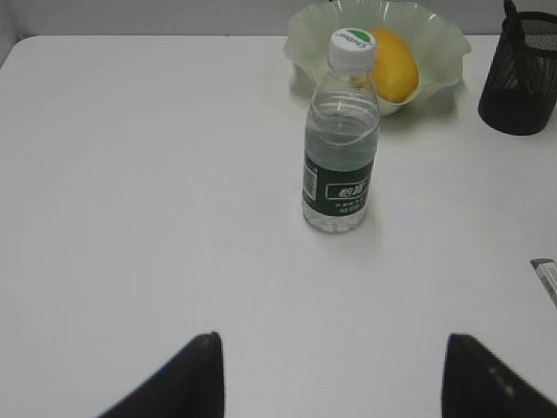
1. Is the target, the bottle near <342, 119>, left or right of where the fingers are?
right
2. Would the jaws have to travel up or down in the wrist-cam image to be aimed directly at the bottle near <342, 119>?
up
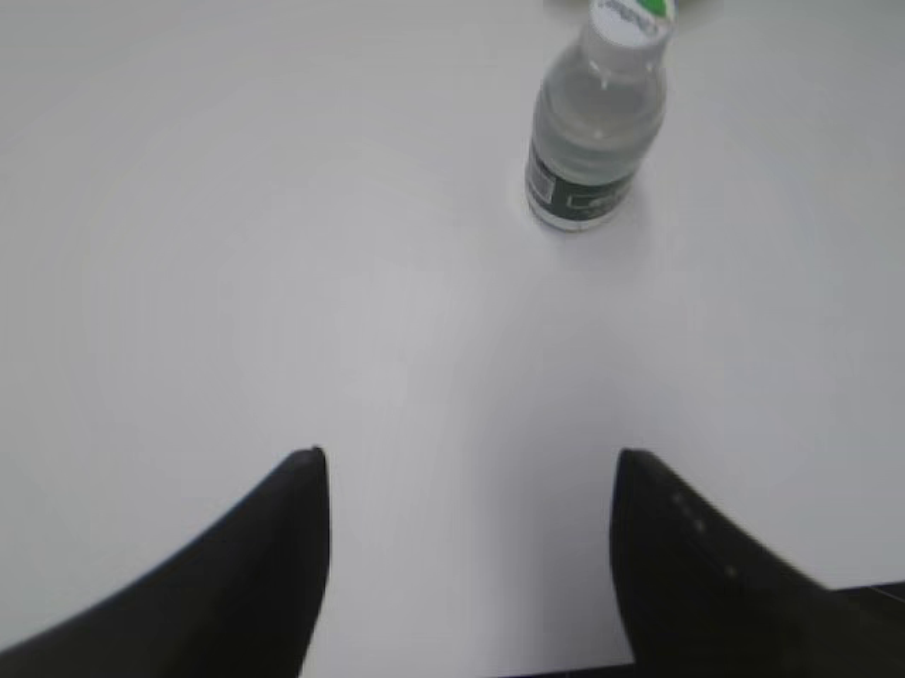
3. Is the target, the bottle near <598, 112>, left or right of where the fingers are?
right
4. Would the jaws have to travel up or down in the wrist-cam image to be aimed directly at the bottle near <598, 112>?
up
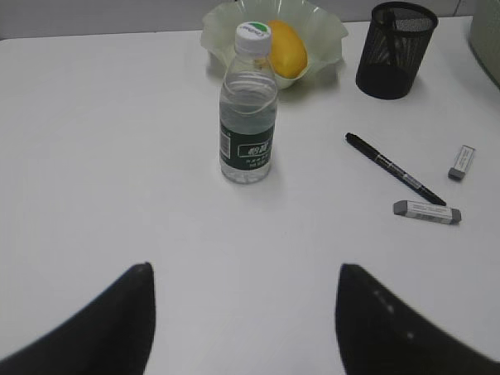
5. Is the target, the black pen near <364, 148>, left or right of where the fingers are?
right
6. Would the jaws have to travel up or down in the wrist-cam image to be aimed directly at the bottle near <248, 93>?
up
